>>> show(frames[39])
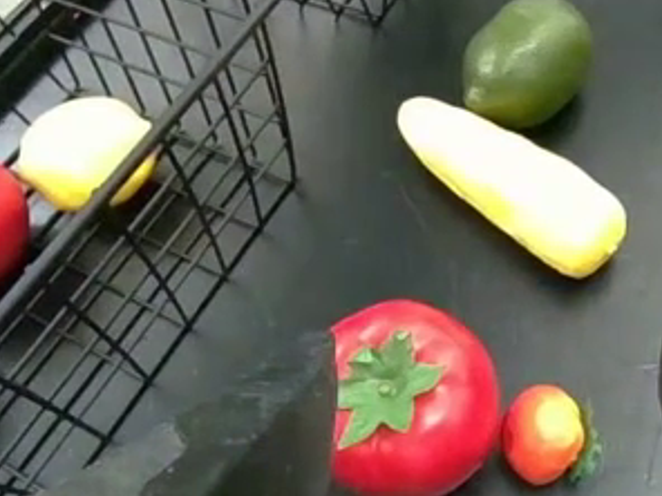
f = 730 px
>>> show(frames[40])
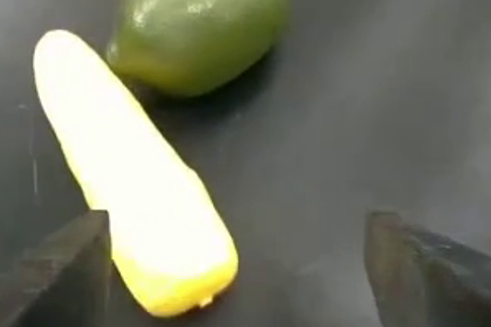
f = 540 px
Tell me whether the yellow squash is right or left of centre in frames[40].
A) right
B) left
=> B) left
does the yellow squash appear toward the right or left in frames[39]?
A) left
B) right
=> B) right
